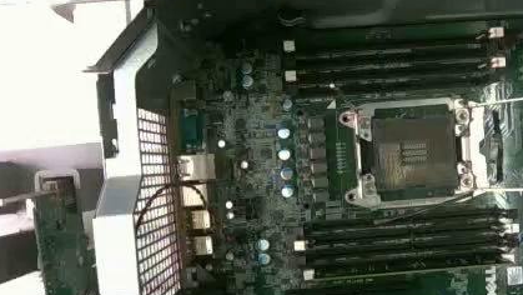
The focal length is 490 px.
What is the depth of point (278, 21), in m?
0.33
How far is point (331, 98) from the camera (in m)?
0.35
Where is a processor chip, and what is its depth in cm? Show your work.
Position in the image: (413, 149)
Endpoints: (373, 154), (454, 148)
Apparent size = √((454 - 373)² + (154 - 148)²) = 81 px
Actual size ≈ 5.8 cm
Depth = focal length × actual size / apparent size = 490 × 5.8 / 81 = 35.1 cm
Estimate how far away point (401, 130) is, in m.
0.35
